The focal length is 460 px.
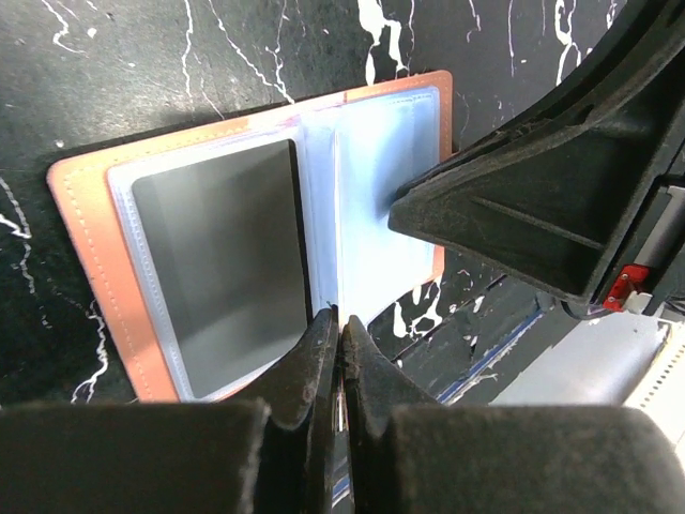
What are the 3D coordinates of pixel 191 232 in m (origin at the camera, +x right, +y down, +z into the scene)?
(-0.049, -0.008, 0.150)

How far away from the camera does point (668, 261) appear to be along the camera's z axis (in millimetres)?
143

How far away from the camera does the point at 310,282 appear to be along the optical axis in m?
0.19

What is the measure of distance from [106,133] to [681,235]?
17.2 cm

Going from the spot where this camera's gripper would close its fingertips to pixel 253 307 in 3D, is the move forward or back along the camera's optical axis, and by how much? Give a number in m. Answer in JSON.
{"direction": "forward", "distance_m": 0.029}

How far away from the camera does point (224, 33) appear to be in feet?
0.45

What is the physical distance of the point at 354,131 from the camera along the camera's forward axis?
174 millimetres

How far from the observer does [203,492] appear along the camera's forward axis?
30 mm

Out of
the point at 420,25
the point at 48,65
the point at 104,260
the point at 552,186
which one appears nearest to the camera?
the point at 48,65

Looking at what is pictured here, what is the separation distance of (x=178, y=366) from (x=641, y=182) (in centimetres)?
16.3

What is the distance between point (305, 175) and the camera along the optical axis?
0.555ft

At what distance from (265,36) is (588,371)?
54.0 cm

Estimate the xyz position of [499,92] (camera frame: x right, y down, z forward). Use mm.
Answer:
(80, -83, 234)

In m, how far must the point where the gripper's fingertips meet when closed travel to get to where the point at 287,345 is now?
0.06

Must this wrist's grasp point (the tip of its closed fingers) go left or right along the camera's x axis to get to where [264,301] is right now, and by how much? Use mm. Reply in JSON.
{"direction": "left", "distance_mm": 29}

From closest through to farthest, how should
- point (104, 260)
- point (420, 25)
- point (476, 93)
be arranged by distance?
point (104, 260) < point (420, 25) < point (476, 93)

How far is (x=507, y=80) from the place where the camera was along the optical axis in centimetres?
23.5

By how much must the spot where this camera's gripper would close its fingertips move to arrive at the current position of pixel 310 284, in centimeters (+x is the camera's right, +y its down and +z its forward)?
(-1.2, -0.8, 4.4)

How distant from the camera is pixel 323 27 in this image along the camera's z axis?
0.16m

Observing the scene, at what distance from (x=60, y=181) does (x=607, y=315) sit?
531 millimetres

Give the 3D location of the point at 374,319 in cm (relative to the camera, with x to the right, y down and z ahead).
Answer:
(1.6, 3.2, 23.5)

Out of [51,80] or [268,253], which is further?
[268,253]

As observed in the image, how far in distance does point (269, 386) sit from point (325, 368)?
14 millimetres

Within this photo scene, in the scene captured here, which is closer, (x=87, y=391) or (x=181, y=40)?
(x=181, y=40)

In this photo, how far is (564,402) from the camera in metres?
0.52

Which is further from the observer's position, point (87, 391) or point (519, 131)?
point (519, 131)

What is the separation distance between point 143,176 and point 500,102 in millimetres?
182
